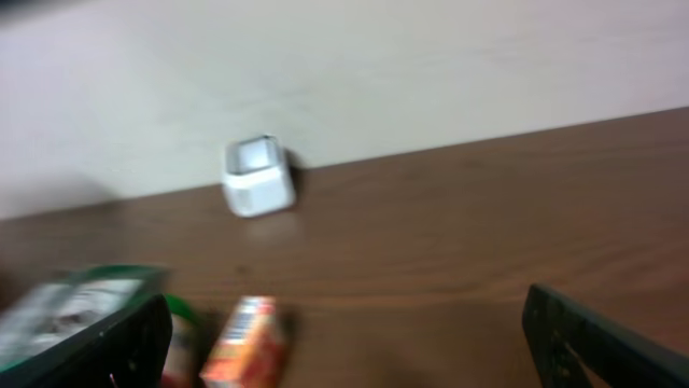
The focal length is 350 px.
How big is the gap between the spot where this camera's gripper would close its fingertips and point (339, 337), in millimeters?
223

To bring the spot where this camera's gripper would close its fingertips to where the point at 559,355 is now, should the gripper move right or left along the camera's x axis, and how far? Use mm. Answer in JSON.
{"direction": "right", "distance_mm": 53}

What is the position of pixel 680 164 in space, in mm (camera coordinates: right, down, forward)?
(385, -32, 393)

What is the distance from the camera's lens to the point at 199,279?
41.9cm

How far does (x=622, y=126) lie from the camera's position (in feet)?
1.631

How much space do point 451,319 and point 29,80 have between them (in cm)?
76.6

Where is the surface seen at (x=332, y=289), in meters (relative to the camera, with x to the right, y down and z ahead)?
(-0.009, 0.097, 0.352)

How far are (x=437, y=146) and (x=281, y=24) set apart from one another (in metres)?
0.308

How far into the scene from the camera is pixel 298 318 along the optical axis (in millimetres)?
330

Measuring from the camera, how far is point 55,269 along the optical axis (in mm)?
522

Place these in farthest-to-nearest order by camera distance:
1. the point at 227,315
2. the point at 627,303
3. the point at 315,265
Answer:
1. the point at 315,265
2. the point at 227,315
3. the point at 627,303

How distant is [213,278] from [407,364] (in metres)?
0.253

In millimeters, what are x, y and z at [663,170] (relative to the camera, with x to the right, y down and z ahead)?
(364, -24, 390)

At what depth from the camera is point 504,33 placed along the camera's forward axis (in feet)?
1.592

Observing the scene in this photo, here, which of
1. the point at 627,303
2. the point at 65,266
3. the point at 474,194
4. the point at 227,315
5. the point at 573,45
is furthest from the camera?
the point at 65,266

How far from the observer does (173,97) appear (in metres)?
0.588

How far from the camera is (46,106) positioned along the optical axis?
2.044 feet

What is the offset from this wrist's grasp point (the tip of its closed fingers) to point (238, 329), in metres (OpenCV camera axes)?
(-0.078, 0.070, 0.171)

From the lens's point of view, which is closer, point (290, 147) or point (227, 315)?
point (227, 315)

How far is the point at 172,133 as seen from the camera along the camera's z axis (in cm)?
62.4

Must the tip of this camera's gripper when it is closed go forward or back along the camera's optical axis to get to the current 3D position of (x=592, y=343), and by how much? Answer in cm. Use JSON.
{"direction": "back", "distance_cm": 2.1}

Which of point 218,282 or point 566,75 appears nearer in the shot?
point 218,282

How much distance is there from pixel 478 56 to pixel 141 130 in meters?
0.580

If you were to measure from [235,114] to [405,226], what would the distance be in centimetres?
35.7

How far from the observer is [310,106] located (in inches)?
22.46

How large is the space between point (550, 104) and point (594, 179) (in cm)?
17.0

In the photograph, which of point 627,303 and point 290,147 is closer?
point 627,303
